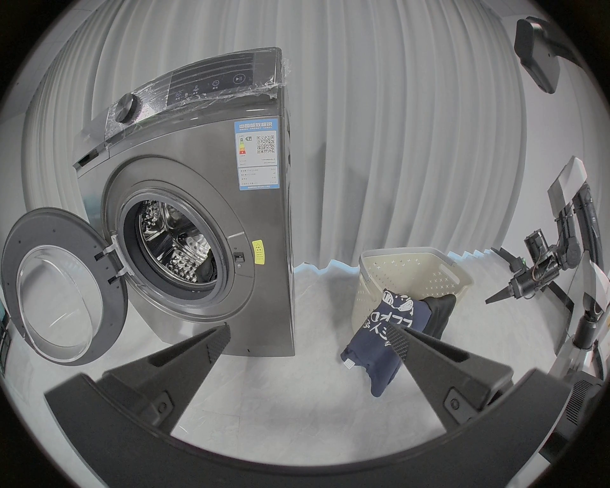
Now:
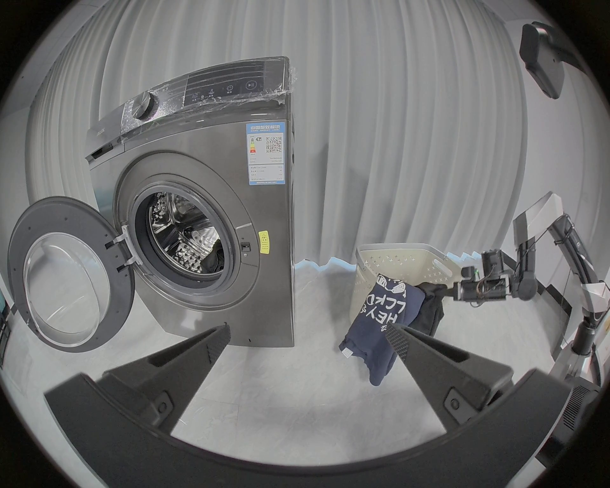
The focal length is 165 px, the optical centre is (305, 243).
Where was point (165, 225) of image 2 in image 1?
[158, 232]
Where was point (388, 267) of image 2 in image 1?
[392, 272]
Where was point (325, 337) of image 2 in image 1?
[327, 344]
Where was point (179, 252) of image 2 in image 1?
[173, 259]
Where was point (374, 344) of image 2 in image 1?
[376, 357]
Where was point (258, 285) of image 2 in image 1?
[254, 297]
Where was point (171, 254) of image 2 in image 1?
[165, 262]
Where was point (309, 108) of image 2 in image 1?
[305, 107]
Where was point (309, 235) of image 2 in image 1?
[308, 238]
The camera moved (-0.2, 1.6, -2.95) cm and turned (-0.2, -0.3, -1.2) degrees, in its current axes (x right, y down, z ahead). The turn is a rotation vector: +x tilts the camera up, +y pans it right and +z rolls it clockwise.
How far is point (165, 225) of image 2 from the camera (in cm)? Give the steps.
Same point in image 1: (158, 232)
Lens distortion: too large to triangulate
Depth ~ 57.9 cm
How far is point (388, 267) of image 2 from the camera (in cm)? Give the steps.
Same point in image 1: (392, 272)
Lens distortion: too large to triangulate
Depth ~ 64.7 cm
